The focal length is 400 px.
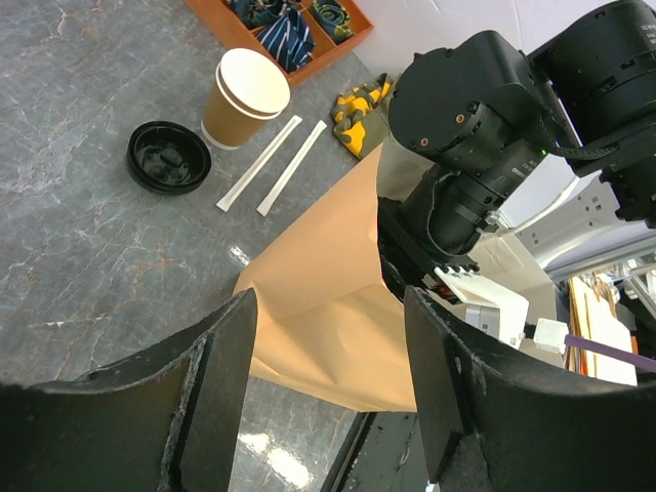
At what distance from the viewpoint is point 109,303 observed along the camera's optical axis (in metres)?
0.387

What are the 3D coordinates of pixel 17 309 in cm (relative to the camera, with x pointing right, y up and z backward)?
(-27.3, -5.3, -34.3)

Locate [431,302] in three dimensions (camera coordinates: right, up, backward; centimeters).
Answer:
(3.1, -1.8, -12.8)

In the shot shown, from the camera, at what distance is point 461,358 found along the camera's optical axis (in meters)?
0.087

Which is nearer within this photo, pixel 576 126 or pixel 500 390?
pixel 500 390

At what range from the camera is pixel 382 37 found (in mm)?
842

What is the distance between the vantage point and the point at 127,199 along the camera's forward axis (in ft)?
1.431

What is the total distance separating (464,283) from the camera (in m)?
0.270

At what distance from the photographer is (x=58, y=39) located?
0.458m

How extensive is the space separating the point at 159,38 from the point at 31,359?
435 millimetres

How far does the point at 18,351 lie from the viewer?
0.333m

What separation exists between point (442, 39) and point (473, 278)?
679 millimetres

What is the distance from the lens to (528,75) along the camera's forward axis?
0.212 meters

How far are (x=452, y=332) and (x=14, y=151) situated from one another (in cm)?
45.9

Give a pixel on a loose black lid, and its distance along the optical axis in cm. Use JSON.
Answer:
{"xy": [167, 156], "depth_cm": 46.7}

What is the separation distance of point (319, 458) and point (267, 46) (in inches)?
22.33

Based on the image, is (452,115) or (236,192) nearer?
(452,115)

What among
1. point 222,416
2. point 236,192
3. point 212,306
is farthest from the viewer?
point 236,192
